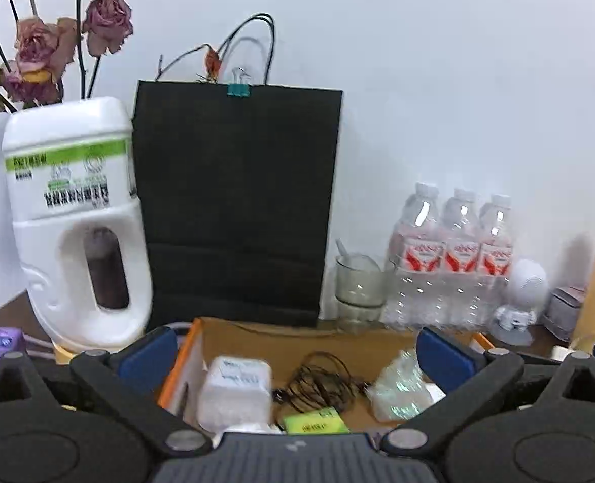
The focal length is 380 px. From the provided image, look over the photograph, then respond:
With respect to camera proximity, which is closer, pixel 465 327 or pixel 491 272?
pixel 491 272

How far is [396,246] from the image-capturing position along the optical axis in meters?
0.547

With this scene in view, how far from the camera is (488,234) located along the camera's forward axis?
1.728 feet

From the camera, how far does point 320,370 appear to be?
1.357 ft

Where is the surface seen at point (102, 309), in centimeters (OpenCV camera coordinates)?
(-18.9, 6.6, 33.0)

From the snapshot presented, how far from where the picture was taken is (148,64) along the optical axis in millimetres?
489

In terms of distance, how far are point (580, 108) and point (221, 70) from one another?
60.2 centimetres

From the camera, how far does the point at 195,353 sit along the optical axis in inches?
14.42

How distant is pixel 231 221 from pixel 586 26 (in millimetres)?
711

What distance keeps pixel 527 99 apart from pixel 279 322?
0.519 m

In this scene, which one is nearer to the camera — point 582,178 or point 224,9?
point 224,9

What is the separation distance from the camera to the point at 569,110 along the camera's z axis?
1.658ft

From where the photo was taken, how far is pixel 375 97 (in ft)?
1.675

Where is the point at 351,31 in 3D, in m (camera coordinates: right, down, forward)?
(0.077, -0.302, 0.483)

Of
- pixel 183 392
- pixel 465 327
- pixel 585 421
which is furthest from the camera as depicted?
pixel 465 327

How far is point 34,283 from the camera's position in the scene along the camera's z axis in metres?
0.261

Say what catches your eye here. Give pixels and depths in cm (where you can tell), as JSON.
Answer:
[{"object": "black paper bag", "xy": [236, 200], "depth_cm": 44.3}, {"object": "white pack", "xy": [236, 392], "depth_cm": 32.6}, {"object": "glass", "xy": [358, 285]}, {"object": "green packet", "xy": [314, 421], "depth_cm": 31.1}, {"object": "crumpled clear wrapper", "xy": [401, 386]}, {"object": "white jug", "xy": [79, 221], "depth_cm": 26.2}]

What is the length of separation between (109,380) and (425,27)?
58.3 cm
